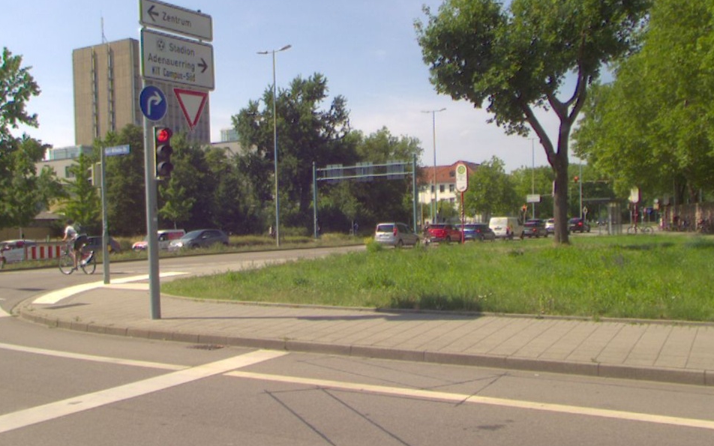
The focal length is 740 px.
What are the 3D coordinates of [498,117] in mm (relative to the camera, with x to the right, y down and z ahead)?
(4802, -3489, 26117)

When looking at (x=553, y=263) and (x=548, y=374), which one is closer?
(x=548, y=374)

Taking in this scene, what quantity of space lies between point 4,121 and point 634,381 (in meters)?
55.1

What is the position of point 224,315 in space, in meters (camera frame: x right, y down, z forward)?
(-2.29, 1.54, 12.48)

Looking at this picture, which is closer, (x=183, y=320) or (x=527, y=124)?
(x=183, y=320)

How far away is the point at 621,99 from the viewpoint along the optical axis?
5038 cm

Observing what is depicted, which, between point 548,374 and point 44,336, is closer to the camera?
point 548,374

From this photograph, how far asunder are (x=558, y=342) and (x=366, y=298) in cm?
447

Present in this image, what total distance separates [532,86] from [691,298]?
14.7 meters

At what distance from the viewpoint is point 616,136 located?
53.8 meters

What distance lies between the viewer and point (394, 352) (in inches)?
364

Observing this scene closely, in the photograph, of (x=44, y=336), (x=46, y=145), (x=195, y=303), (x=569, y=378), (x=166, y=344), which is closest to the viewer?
(x=569, y=378)

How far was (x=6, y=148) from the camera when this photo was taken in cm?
5380

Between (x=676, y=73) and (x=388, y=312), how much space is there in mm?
33456

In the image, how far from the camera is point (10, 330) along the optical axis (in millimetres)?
11864

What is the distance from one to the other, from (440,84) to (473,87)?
1243 millimetres

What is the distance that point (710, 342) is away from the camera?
9.40 m

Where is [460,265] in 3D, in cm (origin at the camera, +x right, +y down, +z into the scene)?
(253, 104, 1870)

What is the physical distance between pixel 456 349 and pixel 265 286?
24.7 ft

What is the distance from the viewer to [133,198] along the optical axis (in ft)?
220

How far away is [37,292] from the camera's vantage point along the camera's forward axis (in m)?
17.5

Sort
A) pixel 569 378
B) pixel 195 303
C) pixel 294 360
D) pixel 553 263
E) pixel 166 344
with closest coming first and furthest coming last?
pixel 569 378
pixel 294 360
pixel 166 344
pixel 195 303
pixel 553 263

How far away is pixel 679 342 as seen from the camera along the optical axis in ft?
30.8
